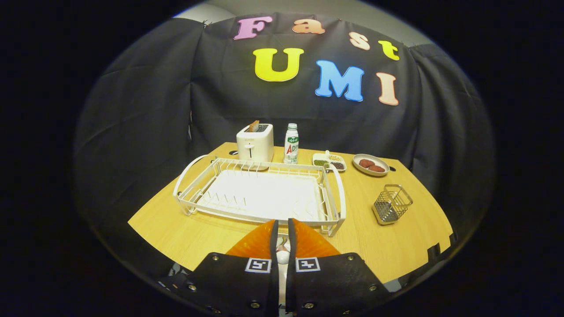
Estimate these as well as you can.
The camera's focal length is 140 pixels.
1. depth from camera for point (336,105)
Give it in cm.
80.2
2. How far from the camera would you say the bench at (176,233) is? Give it in cm.
24.4
3. Tell me if point (221,243) is beyond 60 centimeters from the camera. Return a boolean.
False
4. Estimate the distance that separates point (336,105) and the bench at (176,233). Give it in cm.
103.3
5. the depth at point (300,159)? Give it in cm.
67.2
6. Compare the depth of point (257,119) and point (256,219); which is closer to the camera?
point (256,219)
